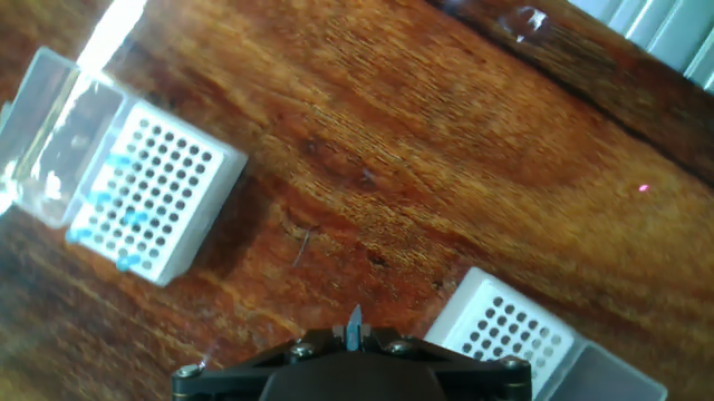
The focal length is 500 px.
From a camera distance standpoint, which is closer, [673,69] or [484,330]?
[484,330]

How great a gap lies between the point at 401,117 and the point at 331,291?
0.536ft

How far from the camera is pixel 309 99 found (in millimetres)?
434

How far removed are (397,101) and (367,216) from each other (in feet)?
0.336

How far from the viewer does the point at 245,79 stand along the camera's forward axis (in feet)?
1.424

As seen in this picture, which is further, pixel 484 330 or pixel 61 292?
pixel 61 292

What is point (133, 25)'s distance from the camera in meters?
0.433

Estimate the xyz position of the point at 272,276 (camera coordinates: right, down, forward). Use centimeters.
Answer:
(-7.7, 7.1, 44.3)

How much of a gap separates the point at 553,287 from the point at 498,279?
4.9 cm

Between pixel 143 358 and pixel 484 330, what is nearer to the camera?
pixel 484 330

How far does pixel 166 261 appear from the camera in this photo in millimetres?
385

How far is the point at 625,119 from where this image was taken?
43.0 cm

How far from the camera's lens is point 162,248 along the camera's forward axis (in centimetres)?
38.5

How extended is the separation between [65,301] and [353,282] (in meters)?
0.255

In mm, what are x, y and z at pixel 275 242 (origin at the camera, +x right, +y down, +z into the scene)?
(-75, 41, 441)

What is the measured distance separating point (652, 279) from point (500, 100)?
20.3 centimetres

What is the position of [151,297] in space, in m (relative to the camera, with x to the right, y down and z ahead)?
(-0.184, 0.090, 0.446)

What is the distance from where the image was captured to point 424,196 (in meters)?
0.437

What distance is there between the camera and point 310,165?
1.435 feet

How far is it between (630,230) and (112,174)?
42.6 centimetres

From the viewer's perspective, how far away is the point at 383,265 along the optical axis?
441 millimetres
